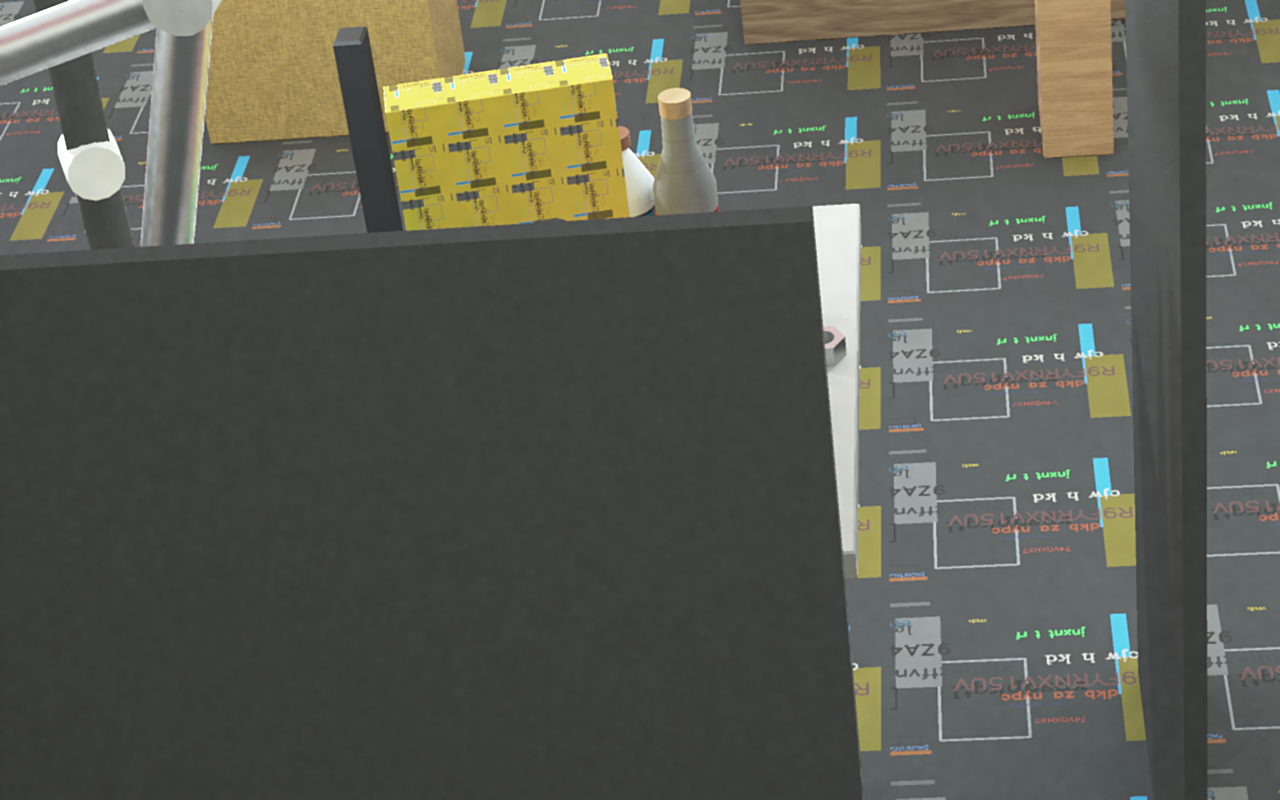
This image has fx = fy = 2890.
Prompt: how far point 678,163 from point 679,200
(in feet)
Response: Straight line: 0.1 feet.

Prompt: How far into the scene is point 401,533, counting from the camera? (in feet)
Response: Close to 6.6 feet.

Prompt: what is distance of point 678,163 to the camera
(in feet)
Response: It's 8.8 feet away.

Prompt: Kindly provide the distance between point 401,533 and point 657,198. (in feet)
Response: It's about 2.5 feet.

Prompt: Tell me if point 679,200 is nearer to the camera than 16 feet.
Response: Yes.

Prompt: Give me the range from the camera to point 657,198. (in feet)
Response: Roughly 8.9 feet from the viewpoint.

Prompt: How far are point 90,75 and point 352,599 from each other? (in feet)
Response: I'd say 2.8 feet.

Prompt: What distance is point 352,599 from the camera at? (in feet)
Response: The depth is 6.7 feet.

